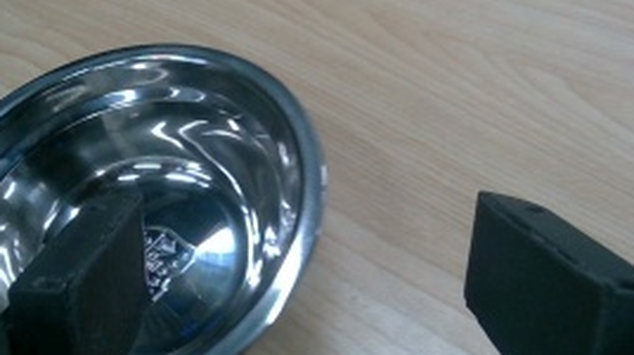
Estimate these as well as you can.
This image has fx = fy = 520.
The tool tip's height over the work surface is 0.06 metres.
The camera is 0.16 metres above the work surface.
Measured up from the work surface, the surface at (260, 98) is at 0.04 metres.
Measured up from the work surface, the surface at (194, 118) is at 0.03 metres.
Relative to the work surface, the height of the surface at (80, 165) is 0.02 metres.
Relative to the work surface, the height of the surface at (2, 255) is 0.02 metres.
